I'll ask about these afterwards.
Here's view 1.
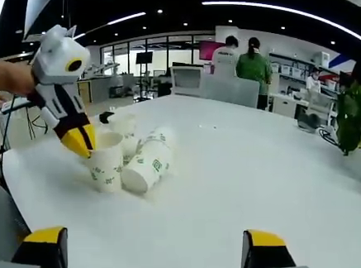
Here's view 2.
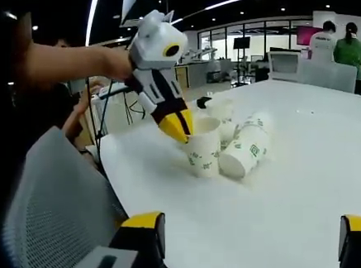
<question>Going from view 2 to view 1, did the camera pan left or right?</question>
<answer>right</answer>
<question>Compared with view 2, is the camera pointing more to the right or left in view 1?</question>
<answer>right</answer>
